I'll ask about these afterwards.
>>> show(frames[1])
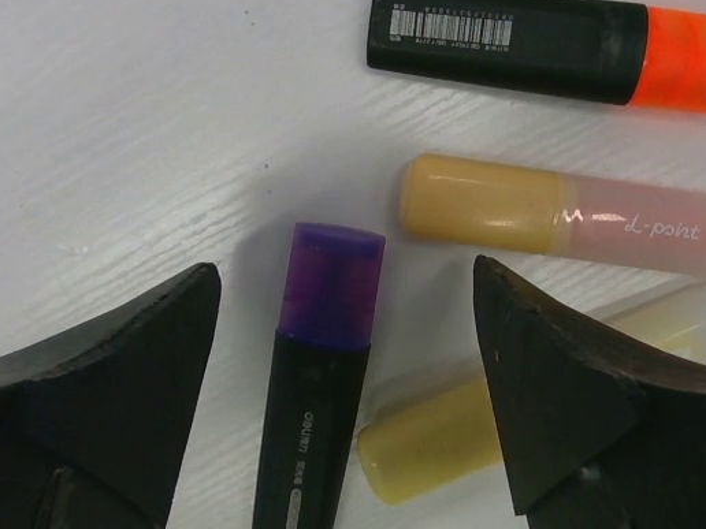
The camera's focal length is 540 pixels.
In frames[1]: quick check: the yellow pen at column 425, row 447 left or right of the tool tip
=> Right
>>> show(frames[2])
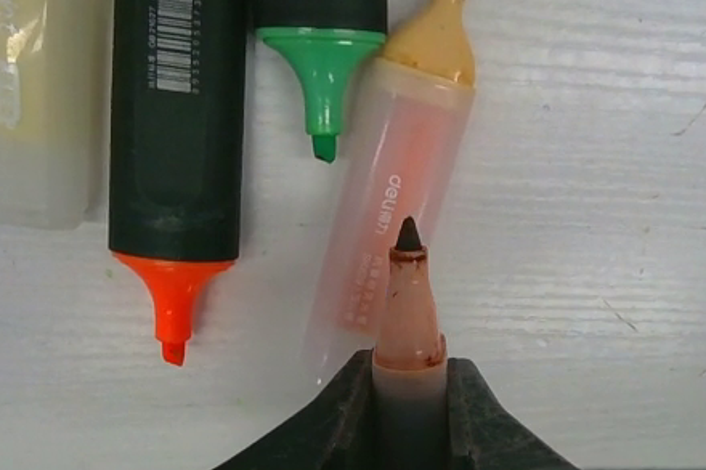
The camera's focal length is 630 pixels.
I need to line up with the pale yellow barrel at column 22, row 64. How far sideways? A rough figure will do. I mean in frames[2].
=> Left by 8 centimetres
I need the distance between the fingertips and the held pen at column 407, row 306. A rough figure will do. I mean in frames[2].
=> 3 centimetres
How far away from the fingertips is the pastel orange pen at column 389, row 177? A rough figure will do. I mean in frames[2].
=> 4 centimetres
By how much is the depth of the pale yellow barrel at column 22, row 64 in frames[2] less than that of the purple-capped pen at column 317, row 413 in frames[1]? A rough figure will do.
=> 3 centimetres
